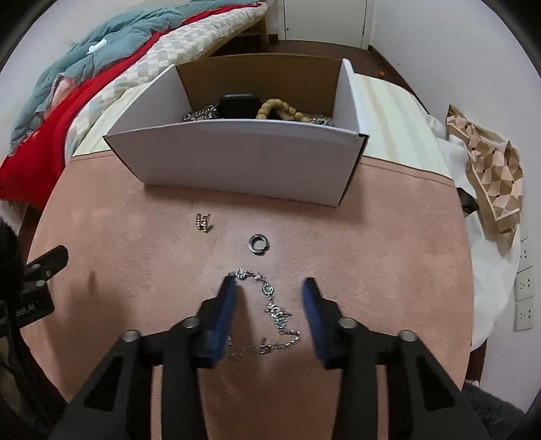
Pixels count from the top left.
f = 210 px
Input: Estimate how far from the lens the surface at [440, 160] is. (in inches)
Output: Approximately 6.6 inches.
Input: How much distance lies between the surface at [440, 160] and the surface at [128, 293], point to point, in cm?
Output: 33.7 centimeters
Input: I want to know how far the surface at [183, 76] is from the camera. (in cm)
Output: Estimated at 17.0 centimeters.
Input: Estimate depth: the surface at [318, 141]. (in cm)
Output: Roughly 9.8 centimeters.
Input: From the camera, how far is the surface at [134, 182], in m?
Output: That's 0.180 meters.
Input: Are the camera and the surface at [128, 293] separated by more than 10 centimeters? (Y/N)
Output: Y
